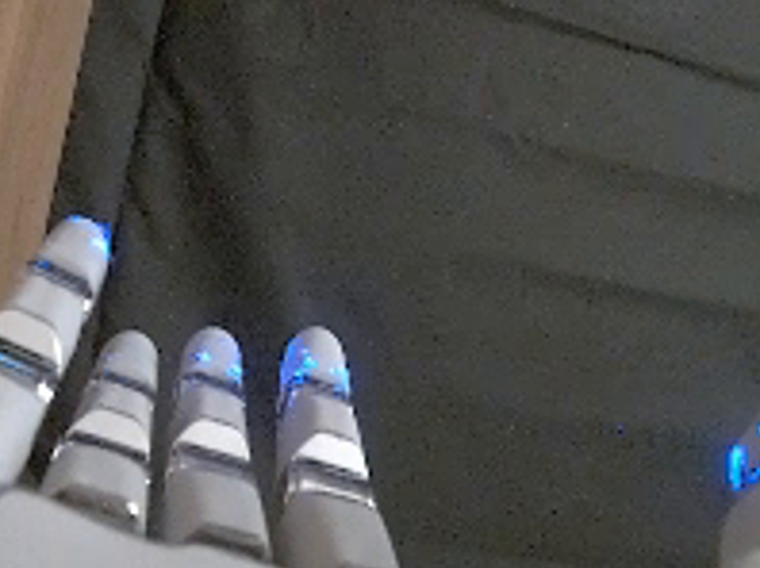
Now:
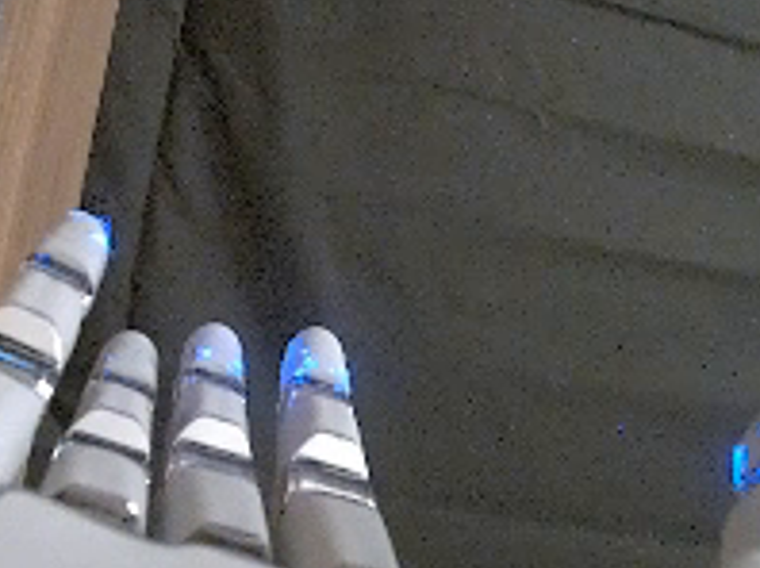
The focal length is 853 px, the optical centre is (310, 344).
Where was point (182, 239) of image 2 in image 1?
[150, 263]
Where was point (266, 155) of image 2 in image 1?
[238, 183]
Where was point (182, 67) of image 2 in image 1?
[151, 91]
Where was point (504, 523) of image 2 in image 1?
[480, 559]
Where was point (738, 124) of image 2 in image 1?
[715, 155]
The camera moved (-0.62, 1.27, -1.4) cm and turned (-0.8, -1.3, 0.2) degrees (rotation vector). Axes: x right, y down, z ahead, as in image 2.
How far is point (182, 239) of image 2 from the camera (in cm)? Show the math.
In image 1: (150, 263)
Lens distortion: small, but non-square pixels can throw off triangulation
Estimated depth ≈ 62.6 cm
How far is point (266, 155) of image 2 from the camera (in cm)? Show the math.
In image 1: (238, 183)
Lens distortion: small, but non-square pixels can throw off triangulation
Estimated depth ≈ 63.2 cm
